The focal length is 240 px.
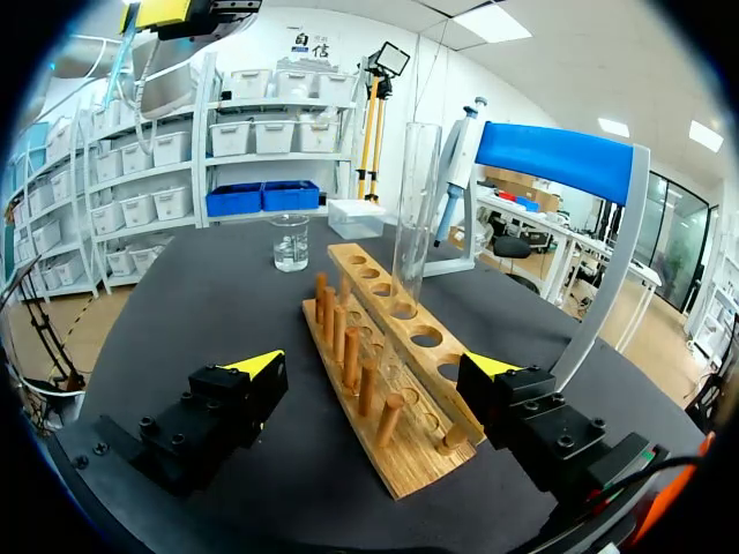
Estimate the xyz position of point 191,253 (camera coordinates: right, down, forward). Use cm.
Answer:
(-39.3, -3.5, 41.4)

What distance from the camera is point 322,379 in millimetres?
207

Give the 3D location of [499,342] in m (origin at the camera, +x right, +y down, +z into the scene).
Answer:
(0.156, 0.091, 0.266)

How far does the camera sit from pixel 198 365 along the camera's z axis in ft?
0.616

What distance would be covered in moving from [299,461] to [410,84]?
294.5 centimetres

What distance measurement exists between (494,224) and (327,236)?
3.061 metres

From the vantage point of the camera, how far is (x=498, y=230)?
9.785ft

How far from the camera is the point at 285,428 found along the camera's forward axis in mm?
153

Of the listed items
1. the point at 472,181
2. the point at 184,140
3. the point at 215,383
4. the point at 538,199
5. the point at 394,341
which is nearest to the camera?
the point at 215,383

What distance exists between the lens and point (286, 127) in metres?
1.356

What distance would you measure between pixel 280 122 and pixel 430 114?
181.7 cm

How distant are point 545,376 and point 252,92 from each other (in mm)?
1907

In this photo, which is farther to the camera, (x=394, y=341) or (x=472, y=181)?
(x=472, y=181)

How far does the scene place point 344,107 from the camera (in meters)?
1.522

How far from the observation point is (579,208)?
394.0 cm

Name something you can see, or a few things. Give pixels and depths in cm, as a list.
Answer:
- tip box (352, 216): 52.2 cm
- test tube (416, 207): 13.2 cm

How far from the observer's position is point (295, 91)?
4.375 ft

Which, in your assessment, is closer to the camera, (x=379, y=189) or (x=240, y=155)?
(x=240, y=155)
